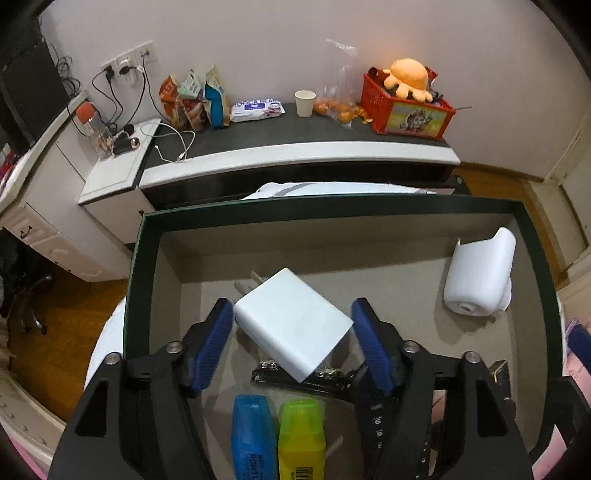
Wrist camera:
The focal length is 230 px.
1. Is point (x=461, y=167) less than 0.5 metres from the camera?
No
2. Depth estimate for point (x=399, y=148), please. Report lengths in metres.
0.681 metres
